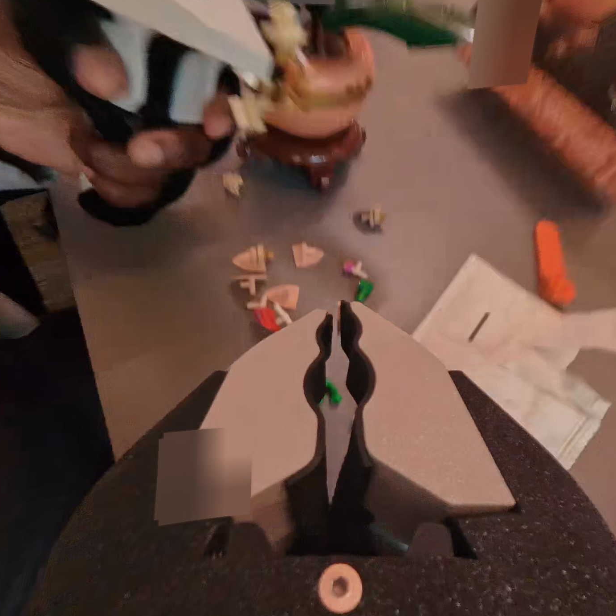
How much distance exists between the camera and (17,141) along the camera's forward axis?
186 millimetres

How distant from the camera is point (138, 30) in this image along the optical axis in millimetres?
129

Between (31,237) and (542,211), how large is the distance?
1.312 m

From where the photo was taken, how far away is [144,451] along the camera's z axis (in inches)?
2.91

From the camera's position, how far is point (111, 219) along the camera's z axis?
20.4 cm

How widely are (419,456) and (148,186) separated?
18.0 cm

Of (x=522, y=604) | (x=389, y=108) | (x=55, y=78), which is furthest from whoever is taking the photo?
(x=389, y=108)

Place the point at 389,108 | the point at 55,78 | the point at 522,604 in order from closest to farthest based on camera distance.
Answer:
the point at 522,604 → the point at 55,78 → the point at 389,108

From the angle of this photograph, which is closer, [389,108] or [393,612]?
[393,612]

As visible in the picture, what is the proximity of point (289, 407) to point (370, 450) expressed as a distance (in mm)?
22

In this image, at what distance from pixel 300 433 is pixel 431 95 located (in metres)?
0.368

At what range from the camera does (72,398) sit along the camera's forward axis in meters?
0.293

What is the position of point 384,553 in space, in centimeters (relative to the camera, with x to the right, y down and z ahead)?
(3.2, 10.2, 13.6)

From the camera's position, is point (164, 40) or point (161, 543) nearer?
point (161, 543)

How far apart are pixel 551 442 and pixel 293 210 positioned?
199 mm

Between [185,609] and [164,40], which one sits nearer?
[185,609]

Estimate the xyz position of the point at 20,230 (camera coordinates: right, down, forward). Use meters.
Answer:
(-0.816, -0.211, 1.155)

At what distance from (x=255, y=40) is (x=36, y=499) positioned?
0.272 metres

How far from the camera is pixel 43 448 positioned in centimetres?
24.9

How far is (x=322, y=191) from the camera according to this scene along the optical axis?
258 mm

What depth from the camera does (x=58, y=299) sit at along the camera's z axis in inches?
40.52

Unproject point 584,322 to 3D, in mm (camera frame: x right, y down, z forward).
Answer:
(133, 7, 158)

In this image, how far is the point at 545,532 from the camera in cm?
5.2
